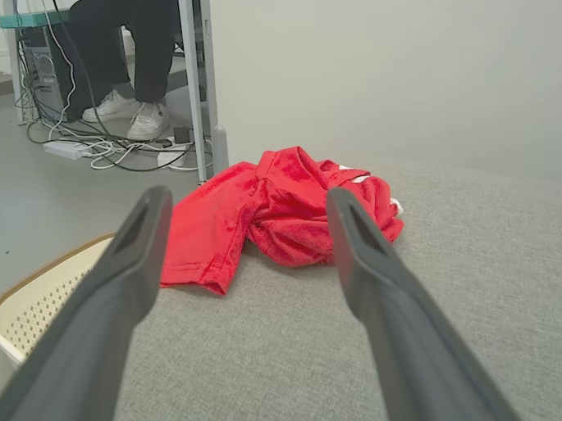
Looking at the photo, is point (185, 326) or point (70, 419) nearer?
point (70, 419)

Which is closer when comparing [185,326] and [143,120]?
[185,326]

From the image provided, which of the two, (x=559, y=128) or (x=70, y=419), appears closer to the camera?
(x=70, y=419)

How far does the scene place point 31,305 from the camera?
689 millimetres

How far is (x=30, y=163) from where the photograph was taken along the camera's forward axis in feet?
4.904

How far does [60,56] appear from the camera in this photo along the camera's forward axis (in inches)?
64.76

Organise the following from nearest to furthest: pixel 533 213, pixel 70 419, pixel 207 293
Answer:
pixel 70 419 → pixel 207 293 → pixel 533 213

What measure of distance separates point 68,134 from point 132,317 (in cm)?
188.5

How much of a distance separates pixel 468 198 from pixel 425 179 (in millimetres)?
59

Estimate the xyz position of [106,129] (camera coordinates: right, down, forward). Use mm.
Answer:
(-766, -353, 1703)

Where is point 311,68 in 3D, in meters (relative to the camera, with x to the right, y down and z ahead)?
(0.066, -0.308, 0.850)

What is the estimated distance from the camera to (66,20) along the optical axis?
5.080ft

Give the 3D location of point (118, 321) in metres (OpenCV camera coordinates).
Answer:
(-0.029, 0.020, 0.073)

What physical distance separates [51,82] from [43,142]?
299 mm

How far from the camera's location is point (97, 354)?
2.58 inches

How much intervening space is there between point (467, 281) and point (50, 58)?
6.200 feet

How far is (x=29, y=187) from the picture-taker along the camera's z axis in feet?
4.311

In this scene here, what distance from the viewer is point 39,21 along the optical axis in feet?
4.907

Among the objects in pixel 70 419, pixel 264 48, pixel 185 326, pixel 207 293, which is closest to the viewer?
pixel 70 419

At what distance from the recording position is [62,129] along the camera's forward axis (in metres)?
1.744

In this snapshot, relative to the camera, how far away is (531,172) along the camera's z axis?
0.741m

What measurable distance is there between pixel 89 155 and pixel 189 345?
143.1cm

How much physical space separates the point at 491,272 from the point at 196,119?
1.017 meters
